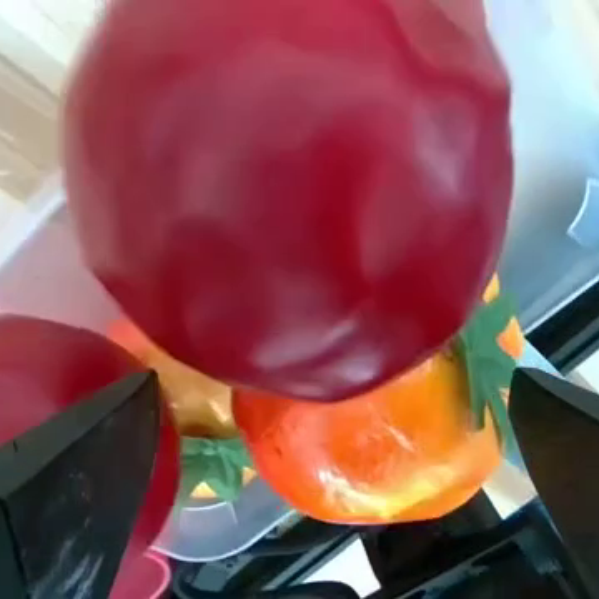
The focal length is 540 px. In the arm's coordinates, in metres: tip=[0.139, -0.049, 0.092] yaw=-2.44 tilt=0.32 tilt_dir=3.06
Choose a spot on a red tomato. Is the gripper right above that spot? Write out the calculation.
Red tomato: at (288, 158)
Going straight down, the gripper lands at: (250, 201)
Offset right in the picture ~ -0.013 m, ignoring height (the point only appears right of the landing spot because of the viewpoint)
Offset up in the picture ~ 0.051 m
Picture right, in the arm's axes = (cos(yaw), sin(yaw)) = (cos(-2.44), sin(-2.44)) = (-0.764, -0.645)
Picture up, in the arm's axes = (-sin(yaw), cos(yaw)) = (0.645, -0.764)
Move = offset right * picture right + offset up * picture up = -0.013 * (-0.764, -0.645) + 0.051 * (0.645, -0.764) = (0.043, -0.031) m
Target = tip + move = (0.139, -0.049) + (0.043, -0.031) = (0.182, -0.080) m
Distance to move = sqrt(0.043**2 + (-0.031)**2) = 0.053 m
Lined up (within 0.02 m)? 0.053 >= 0.02, so no
